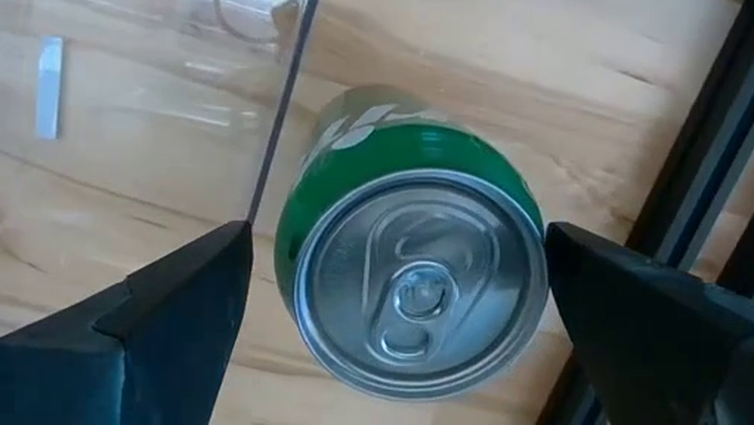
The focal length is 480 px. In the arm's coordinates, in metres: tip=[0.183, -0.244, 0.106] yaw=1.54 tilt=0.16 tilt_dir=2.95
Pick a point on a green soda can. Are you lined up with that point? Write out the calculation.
Green soda can: pixel (413, 261)
Going straight down, the gripper lands at: (400, 243)
Offset right in the picture: about 0.002 m
Offset up in the picture: about -0.002 m
Picture right, in the arm's axes = (cos(yaw), sin(yaw)) = (cos(1.54), sin(1.54)) = (0.031, 1.000)
Picture up, in the arm's axes = (-sin(yaw), cos(yaw)) = (-1.000, 0.031)
Move = offset right * picture right + offset up * picture up = 0.002 * (0.031, 1.000) + (-0.002) * (-1.000, 0.031) = (0.002, 0.002) m
Target = tip + move = (0.183, -0.244) + (0.002, 0.002) = (0.185, -0.242) m
Distance to move = sqrt(0.002^2 + 0.002^2) = 0.003 m
Lined up (within 0.02 m)? 0.003 < 0.02, so yes
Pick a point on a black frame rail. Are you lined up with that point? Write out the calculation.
Black frame rail: pixel (716, 145)
Going straight down, the gripper lands at: (400, 243)
Offset right in the picture: about 0.150 m
Offset up in the picture: about 0.006 m
Picture right, in the arm's axes = (cos(yaw), sin(yaw)) = (cos(1.54), sin(1.54)) = (0.031, 1.000)
Picture up, in the arm's axes = (-sin(yaw), cos(yaw)) = (-1.000, 0.031)
Move = offset right * picture right + offset up * picture up = 0.150 * (0.031, 1.000) + 0.006 * (-1.000, 0.031) = (-0.001, 0.150) m
Target = tip + move = (0.183, -0.244) + (-0.001, 0.150) = (0.182, -0.094) m
Distance to move = sqrt((-0.001)^2 + 0.150^2) = 0.150 m
Lined up (within 0.02 m)? 0.150 >= 0.02, so no
